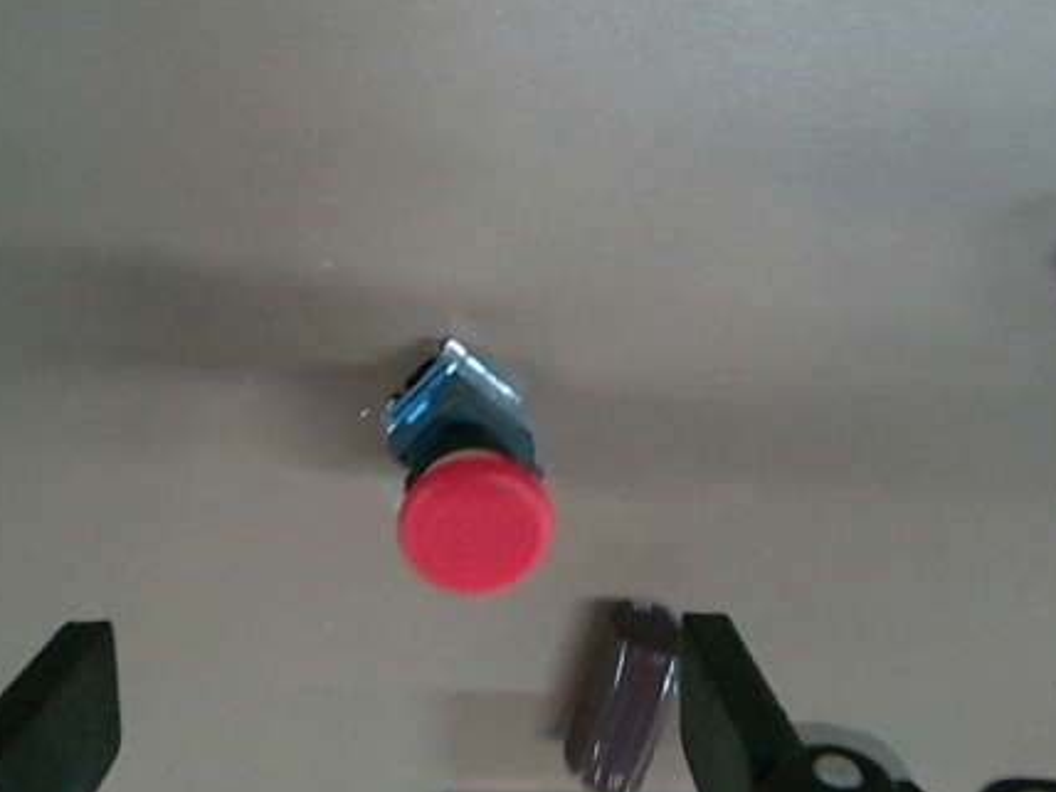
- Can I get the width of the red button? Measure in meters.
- 0.037 metres
